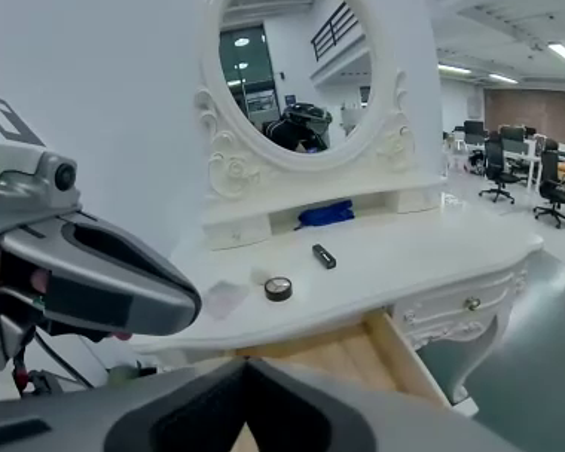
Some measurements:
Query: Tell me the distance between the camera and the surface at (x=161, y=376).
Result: 6.9 centimeters
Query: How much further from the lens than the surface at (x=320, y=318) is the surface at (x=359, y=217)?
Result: 33.1 centimeters
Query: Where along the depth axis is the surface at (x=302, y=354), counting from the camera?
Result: 41.3 centimeters
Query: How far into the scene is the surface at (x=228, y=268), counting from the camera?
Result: 49.5 centimeters
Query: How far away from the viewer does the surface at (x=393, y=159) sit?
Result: 70.8 centimeters
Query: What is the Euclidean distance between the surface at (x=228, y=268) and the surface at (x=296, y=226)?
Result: 25.4 centimeters
